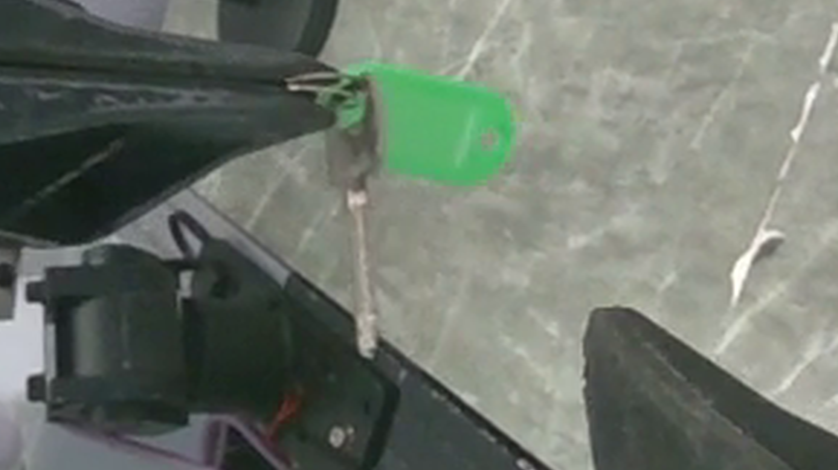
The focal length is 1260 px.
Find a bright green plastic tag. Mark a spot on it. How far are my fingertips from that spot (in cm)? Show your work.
Where the fingertips would meet: pixel (275, 321), depth ≈ 14.9 cm
Bright green plastic tag: pixel (442, 117), depth ≈ 25.5 cm
Ahead = object depth - fingertip depth = 25.5 - 14.9 = 10.6 cm
Right of the fingertips ≈ 3.0 cm
Down from the fingertips ≈ -2.8 cm
Distance = √(ahead² + right² + down²) = √(10.6² + 3.0² + (-2.8)²) = 11.4 cm
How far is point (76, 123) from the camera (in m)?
0.24
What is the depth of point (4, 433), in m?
0.97
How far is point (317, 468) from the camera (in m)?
0.66
